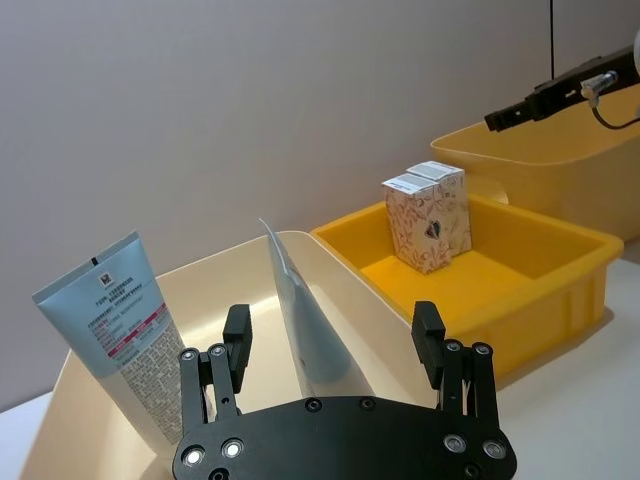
**How long is the white carton at pixel (x=412, y=197) please? [centimeters]**
10.9

**I'm trying to tell which is farther from the camera, the white carton at pixel (x=412, y=197) or the small yellow tray at pixel (x=525, y=290).**
white carton

